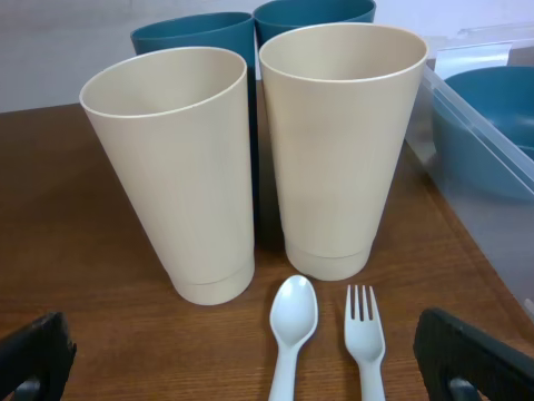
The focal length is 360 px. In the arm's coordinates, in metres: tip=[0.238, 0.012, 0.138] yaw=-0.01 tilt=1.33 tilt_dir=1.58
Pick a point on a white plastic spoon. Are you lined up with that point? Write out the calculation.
White plastic spoon: pixel (294, 311)
Where the gripper would land if lowered vertically: below the picture
Error right in the picture ~ 0.020 m
Error up in the picture ~ 0.095 m
Picture right, in the arm's axes = (cos(yaw), sin(yaw)) = (cos(-0.01), sin(-0.01)) = (1.000, -0.010)
Picture up, in the arm's axes = (-sin(yaw), cos(yaw)) = (0.010, 1.000)
Move = error right * picture right + error up * picture up = 0.020 * (1.000, -0.010) + 0.095 * (0.010, 1.000) = (0.021, 0.095) m
New position = tip + move = (0.238, 0.012) + (0.021, 0.095) = (0.259, 0.107) m
Distance to move = sqrt(0.021**2 + 0.095**2) = 0.097 m
Lined up (within 0.02 m)? 0.097 >= 0.02, so no
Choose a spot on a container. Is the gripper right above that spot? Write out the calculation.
Container: pixel (533, 228)
Where the gripper would land if lowered vertically: below the picture
Error right in the picture ~ 0.157 m
Error up in the picture ~ 0.095 m
Picture right, in the arm's axes = (cos(yaw), sin(yaw)) = (cos(-0.01), sin(-0.01)) = (1.000, -0.010)
Picture up, in the arm's axes = (-sin(yaw), cos(yaw)) = (0.010, 1.000)
Move = error right * picture right + error up * picture up = 0.157 * (1.000, -0.010) + 0.095 * (0.010, 1.000) = (0.158, 0.093) m
New position = tip + move = (0.238, 0.012) + (0.158, 0.093) = (0.396, 0.105) m
Distance to move = sqrt(0.158**2 + 0.093**2) = 0.183 m
Lined up (within 0.02 m)? 0.183 >= 0.02, so no
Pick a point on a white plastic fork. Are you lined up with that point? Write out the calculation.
White plastic fork: pixel (363, 324)
Where the gripper would land if lowered vertically: below the picture
Error right in the picture ~ 0.066 m
Error up in the picture ~ 0.084 m
Picture right, in the arm's axes = (cos(yaw), sin(yaw)) = (cos(-0.01), sin(-0.01)) = (1.000, -0.010)
Picture up, in the arm's axes = (-sin(yaw), cos(yaw)) = (0.010, 1.000)
Move = error right * picture right + error up * picture up = 0.066 * (1.000, -0.010) + 0.084 * (0.010, 1.000) = (0.067, 0.083) m
New position = tip + move = (0.238, 0.012) + (0.067, 0.083) = (0.305, 0.095) m
Distance to move = sqrt(0.067**2 + 0.083**2) = 0.107 m
Lined up (within 0.02 m)? 0.107 >= 0.02, so no
